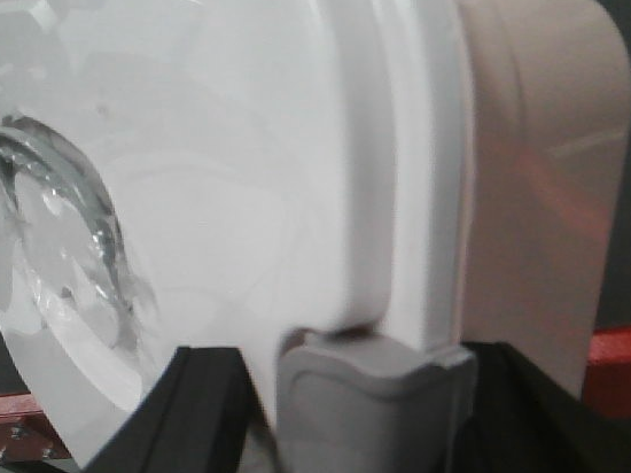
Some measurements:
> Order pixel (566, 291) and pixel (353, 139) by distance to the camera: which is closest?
pixel (353, 139)
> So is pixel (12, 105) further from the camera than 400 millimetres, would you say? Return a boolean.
false
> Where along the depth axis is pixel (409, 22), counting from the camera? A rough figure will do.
roughly 77 millimetres
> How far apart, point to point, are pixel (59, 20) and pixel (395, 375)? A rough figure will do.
roughly 108 millimetres
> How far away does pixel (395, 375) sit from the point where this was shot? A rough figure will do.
roughly 81 millimetres
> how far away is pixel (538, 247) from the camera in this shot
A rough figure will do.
roughly 99 millimetres
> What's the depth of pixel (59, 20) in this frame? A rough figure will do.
roughly 129 millimetres
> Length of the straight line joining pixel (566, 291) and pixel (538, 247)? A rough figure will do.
roughly 16 millimetres
